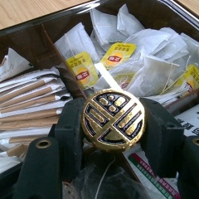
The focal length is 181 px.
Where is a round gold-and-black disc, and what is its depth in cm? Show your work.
Position in the image: (113, 121)
Opposite edges: (86, 135), (141, 102)
Size in the image = sqrt((141 - 86)^2 + (135 - 102)^2) = 64 px
Real size ≈ 3.1 cm
Distance = focal length * real size / size in the image = 181 * 3.1 / 64 = 8.8 cm
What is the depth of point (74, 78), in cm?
14.5
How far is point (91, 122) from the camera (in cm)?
8.4
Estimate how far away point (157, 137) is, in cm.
7.4
